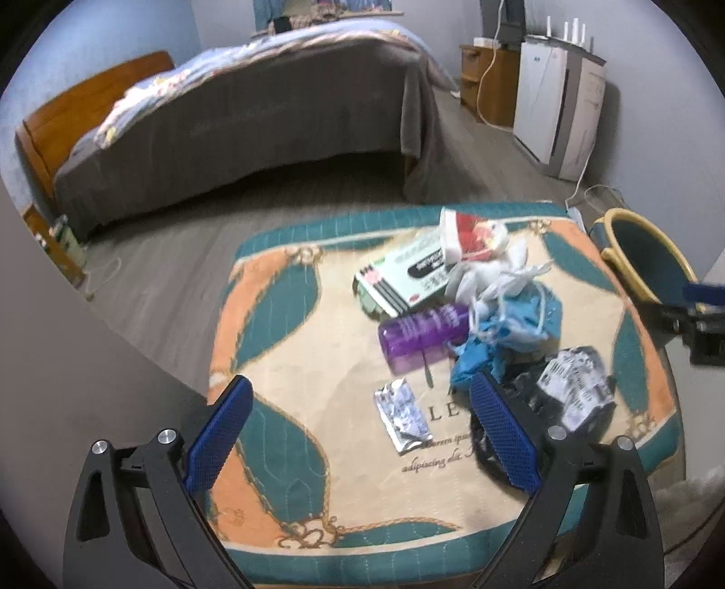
Find a patterned mat and give the pixel. Not visible? Then just say None.
(290, 354)
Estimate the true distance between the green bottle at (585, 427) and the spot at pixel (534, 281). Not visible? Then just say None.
None
Where in the image do you see the purple bottle, and how far from the camera (in centimetres)? Not visible? Then just say None.
(422, 335), 23.3 cm
Give an estimate of the distance between the spot at pixel (167, 232) and the small foil wrapper at (401, 415). Not visible? Then just say None.
106.8 cm
closest to cam between the white box at (403, 277) and the spot at pixel (292, 234)? Not visible? Then just say None.
The white box at (403, 277)
